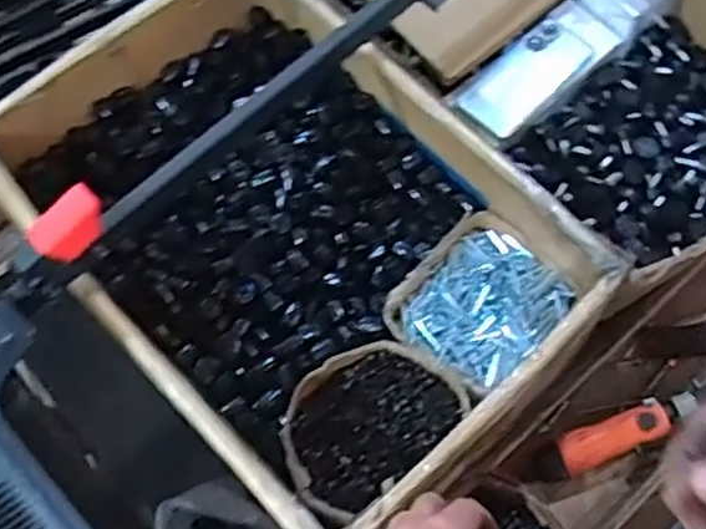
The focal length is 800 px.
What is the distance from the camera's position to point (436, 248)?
790mm

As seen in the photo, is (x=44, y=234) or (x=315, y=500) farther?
(x=315, y=500)

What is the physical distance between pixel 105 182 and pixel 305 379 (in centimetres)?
29.5

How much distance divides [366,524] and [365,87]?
447 mm

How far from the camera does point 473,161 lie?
0.740 m

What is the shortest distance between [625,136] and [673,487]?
55.0 cm

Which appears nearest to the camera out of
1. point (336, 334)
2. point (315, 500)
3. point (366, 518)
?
point (366, 518)

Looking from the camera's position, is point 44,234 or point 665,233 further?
point 665,233

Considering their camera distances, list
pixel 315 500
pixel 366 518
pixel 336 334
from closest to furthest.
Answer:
pixel 366 518, pixel 315 500, pixel 336 334

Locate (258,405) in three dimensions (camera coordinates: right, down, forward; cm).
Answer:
(-8.7, 13.2, 76.3)

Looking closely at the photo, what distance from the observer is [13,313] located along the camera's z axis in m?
0.632

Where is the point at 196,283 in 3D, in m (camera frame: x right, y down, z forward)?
(-0.155, 0.018, 0.820)

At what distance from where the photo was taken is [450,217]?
813 millimetres

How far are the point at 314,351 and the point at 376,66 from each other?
287 millimetres

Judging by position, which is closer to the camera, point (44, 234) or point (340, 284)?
point (44, 234)

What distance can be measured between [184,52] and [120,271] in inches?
9.92

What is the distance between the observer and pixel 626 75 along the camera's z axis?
2.897 feet

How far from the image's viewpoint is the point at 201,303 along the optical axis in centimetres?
81.9

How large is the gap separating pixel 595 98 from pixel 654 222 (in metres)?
0.158

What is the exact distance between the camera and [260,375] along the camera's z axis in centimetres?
77.9

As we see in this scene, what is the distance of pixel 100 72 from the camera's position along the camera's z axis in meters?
0.831

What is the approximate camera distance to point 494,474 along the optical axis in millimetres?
738

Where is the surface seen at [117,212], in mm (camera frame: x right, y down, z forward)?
(-186, -42, 658)
